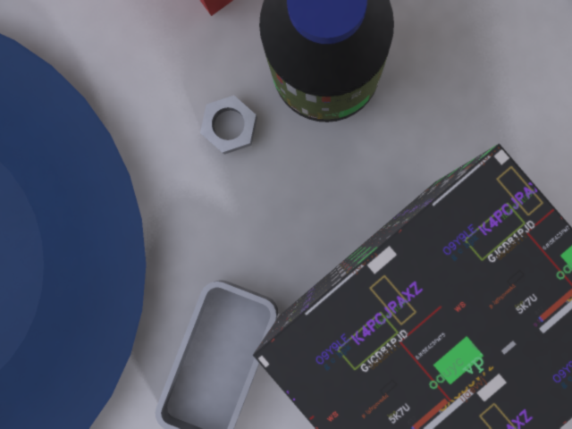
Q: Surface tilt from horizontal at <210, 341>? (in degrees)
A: 0
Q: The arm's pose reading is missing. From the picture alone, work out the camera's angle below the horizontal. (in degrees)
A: 87
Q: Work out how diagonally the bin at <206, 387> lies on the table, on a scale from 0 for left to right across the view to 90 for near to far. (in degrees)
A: 69
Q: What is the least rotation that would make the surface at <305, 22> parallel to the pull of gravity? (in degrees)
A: 89
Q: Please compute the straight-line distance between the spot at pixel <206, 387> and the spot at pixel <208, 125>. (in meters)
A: 0.13
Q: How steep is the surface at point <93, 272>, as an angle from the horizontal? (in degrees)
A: 20
